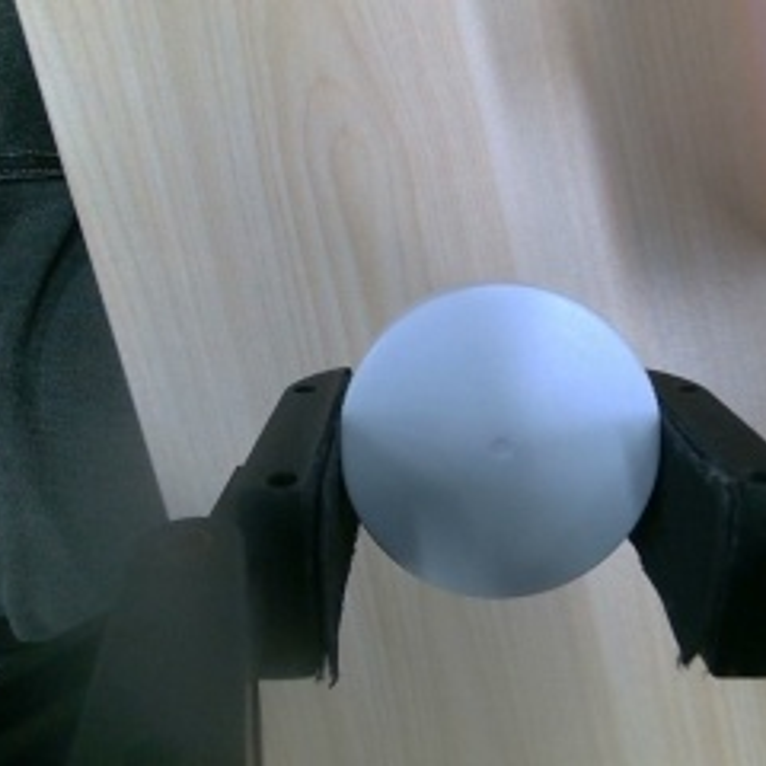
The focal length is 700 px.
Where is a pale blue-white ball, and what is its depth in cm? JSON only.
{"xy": [496, 438], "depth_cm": 8.6}
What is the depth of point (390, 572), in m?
0.193
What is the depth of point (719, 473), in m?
0.074
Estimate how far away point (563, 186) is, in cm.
17.3
